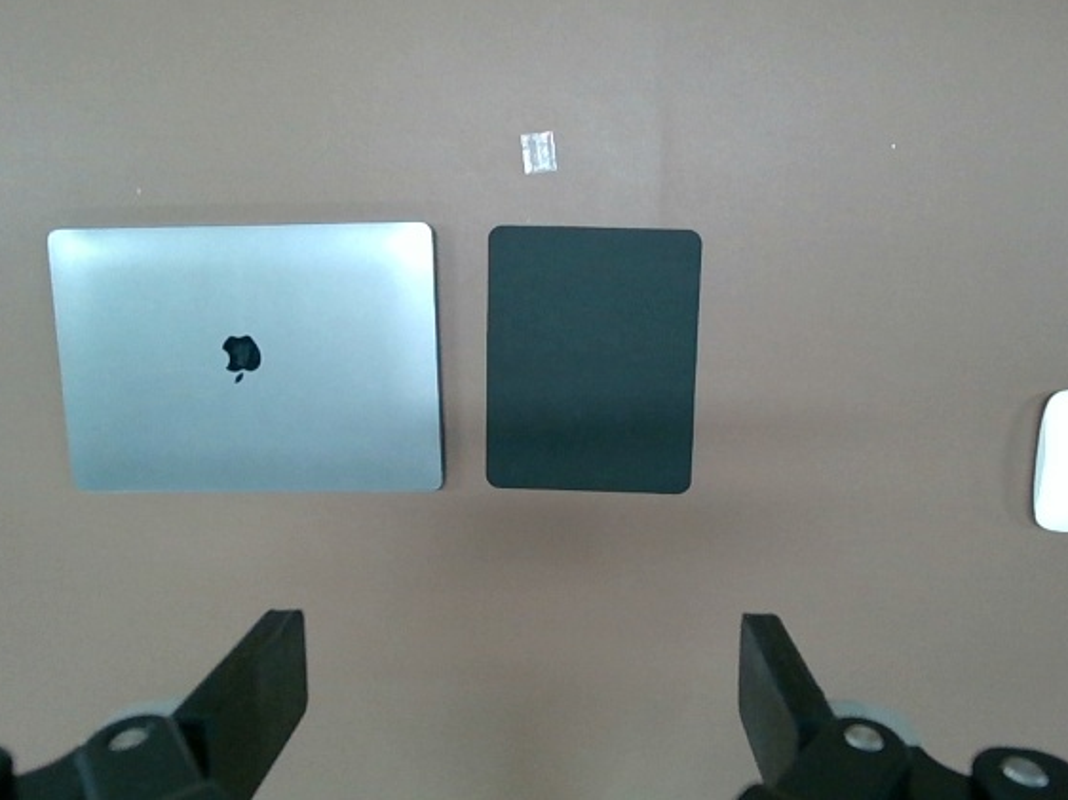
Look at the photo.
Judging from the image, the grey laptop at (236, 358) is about 30cm long.
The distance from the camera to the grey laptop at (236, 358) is 58cm.
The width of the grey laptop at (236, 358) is 21cm.
